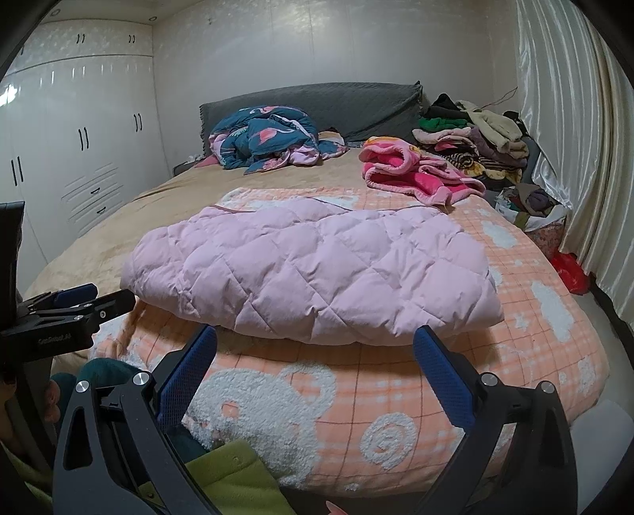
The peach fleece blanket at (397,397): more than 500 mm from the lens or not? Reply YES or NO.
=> NO.
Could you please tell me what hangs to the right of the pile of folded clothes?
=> A pale, shiny curtain
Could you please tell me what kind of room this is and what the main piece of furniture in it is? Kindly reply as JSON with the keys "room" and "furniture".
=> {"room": "bedroom", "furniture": "bed"}
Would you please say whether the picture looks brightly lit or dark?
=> Brightly lit
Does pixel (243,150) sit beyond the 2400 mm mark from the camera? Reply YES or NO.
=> NO.
